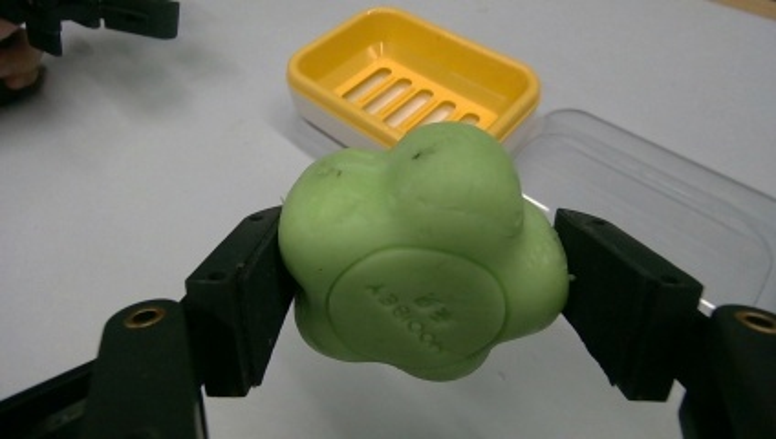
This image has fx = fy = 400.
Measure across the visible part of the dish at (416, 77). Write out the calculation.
Real size ≈ 13.8 cm
Edge pixels: (286, 75), (538, 81)
Size in the image = √((538 − 286)² + (81 − 75)²) = 252 px
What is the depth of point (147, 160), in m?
0.239
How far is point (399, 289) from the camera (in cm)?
7.6
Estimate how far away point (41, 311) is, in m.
0.188
